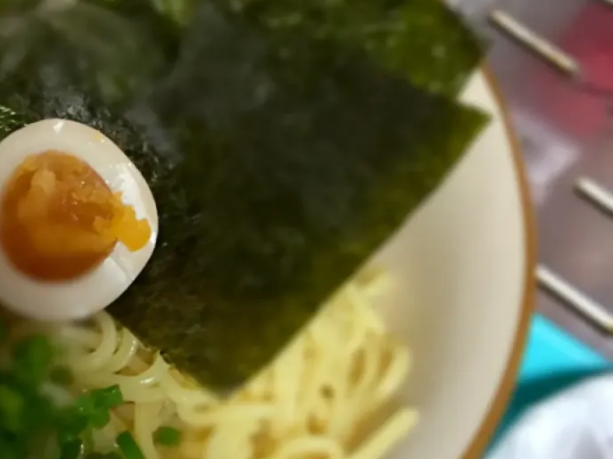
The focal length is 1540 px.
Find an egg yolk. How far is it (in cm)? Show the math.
Pixel: (63, 218)
Edge pixels: (0, 206), (149, 235)
Apparent size = √((149 − 0)² + (235 − 206)²) = 152 px
Physical size ≈ 3.4 cm
Distance = focal length × physical size / apparent size = 1540 × 3.4 / 152 = 34.4 cm
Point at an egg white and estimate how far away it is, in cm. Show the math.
Pixel: (90, 281)
Edge pixels: (45, 320), (67, 121)
Apparent size = √((67 − 45)² + (320 − 121)²) = 200 px
Physical size ≈ 4.6 cm
Distance = focal length × physical size / apparent size = 1540 × 4.6 / 200 = 35.4 cm
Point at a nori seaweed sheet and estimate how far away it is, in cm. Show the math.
Pixel: (277, 189)
Edge pixels: (170, 360), (362, 55)
Apparent size = √((362 − 170)² + (360 − 55)²) = 360 px
Physical size ≈ 8.7 cm
Distance = focal length × physical size / apparent size = 1540 × 8.7 / 360 = 37.2 cm
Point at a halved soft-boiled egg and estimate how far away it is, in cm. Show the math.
Pixel: (58, 221)
Edge pixels: (46, 319), (70, 120)
Apparent size = √((70 − 46)² + (319 − 120)²) = 200 px
Physical size ≈ 4.6 cm
Distance = focal length × physical size / apparent size = 1540 × 4.6 / 200 = 35.4 cm
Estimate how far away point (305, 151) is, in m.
0.377
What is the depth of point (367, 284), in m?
0.373
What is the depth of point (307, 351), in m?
0.378
